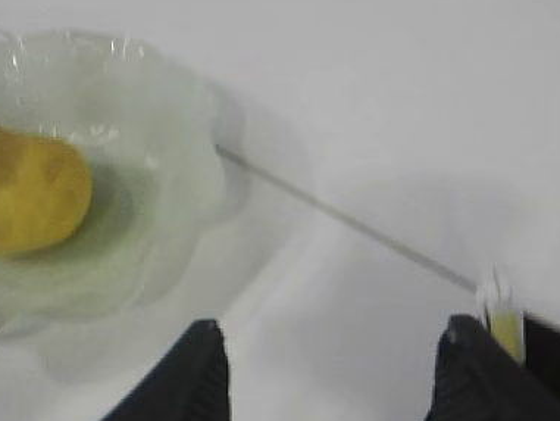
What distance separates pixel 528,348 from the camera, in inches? approximately 10.0 inches
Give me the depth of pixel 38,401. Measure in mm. approximately 372 millimeters
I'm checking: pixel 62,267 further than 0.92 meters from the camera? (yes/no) no
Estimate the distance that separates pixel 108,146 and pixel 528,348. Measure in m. approximately 0.301 meters
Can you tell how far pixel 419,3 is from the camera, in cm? approximately 52.3 centimeters
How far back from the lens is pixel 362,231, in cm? approximately 40.6 centimeters
